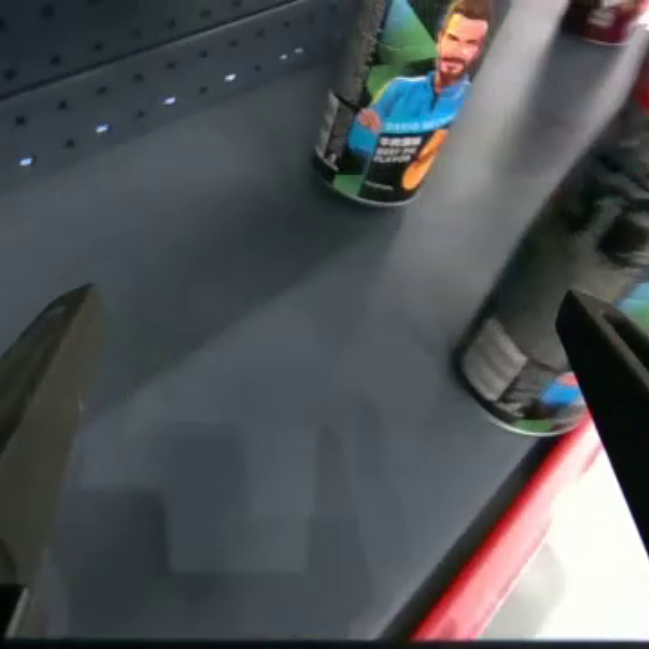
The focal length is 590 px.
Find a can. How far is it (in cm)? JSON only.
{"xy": [395, 98], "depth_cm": 28.0}
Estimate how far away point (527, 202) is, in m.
0.36
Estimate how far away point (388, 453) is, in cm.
24.5
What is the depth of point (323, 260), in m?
0.31
